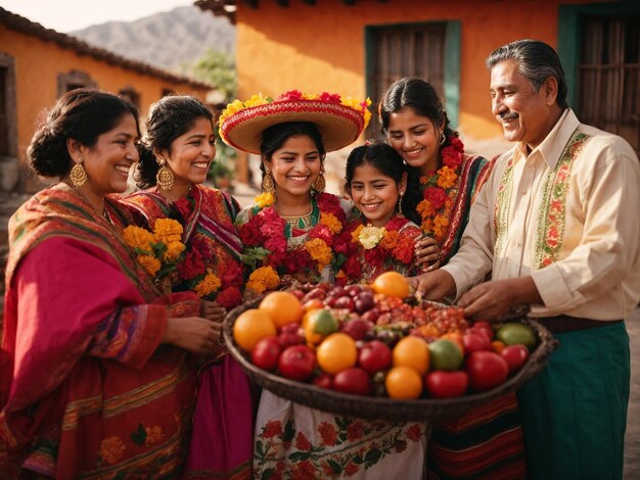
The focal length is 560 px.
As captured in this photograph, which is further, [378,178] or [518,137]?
[378,178]

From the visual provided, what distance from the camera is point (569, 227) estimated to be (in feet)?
8.95

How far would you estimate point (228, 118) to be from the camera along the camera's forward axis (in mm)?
3732

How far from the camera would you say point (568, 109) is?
9.43 feet

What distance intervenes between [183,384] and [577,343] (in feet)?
6.55

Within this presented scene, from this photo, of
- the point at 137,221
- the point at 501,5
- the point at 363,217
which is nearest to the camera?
the point at 137,221

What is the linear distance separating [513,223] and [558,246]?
0.93ft

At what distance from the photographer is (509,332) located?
8.05ft

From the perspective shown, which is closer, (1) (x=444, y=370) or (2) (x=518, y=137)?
(1) (x=444, y=370)

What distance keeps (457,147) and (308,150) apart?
1.01m

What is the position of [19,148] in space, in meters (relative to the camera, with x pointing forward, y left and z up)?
(14.30, 7.62, 2.32)

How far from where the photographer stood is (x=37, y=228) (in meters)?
2.59

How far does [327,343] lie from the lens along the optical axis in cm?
217

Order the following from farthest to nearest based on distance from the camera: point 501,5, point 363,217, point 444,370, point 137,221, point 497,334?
1. point 501,5
2. point 363,217
3. point 137,221
4. point 497,334
5. point 444,370

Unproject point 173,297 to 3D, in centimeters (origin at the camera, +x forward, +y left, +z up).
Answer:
(298, 78, -31)

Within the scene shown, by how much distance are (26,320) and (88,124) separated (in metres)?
1.02

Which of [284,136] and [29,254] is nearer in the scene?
[29,254]

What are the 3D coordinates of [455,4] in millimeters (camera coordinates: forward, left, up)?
(9445, -2272, 3953)

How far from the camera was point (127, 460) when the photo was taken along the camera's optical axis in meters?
2.73

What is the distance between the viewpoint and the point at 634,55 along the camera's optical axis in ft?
29.0

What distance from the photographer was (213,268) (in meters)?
3.49

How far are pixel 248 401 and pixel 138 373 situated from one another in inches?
24.1

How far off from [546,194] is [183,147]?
212cm
